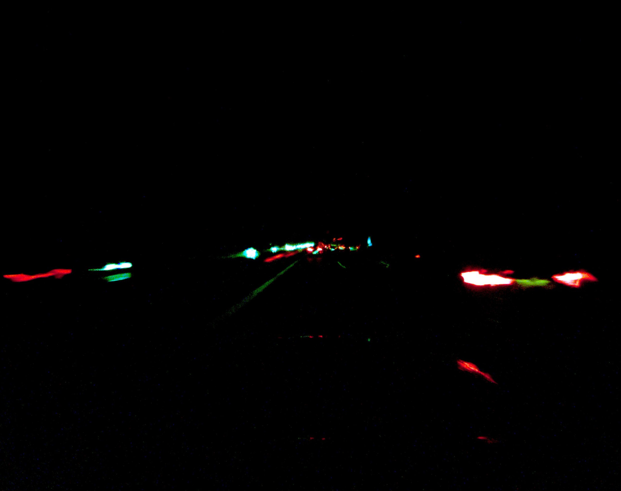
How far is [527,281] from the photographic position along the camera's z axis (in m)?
2.49

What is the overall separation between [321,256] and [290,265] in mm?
11404

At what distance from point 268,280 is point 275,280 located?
558 mm

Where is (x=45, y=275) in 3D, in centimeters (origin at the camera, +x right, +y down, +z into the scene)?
(-1551, 177, 1339)

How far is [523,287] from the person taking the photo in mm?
2516

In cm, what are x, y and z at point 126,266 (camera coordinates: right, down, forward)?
(-1979, 230, 2440)

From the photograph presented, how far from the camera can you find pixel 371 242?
6521 cm

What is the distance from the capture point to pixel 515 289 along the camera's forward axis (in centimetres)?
256

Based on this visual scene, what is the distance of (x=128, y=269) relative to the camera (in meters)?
24.5

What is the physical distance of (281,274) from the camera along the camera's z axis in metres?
12.7

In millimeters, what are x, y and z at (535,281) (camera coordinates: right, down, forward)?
(2333, 391, 2454)

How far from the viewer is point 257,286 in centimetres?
849

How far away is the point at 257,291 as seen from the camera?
25.8 ft

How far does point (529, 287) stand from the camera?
2.46 meters
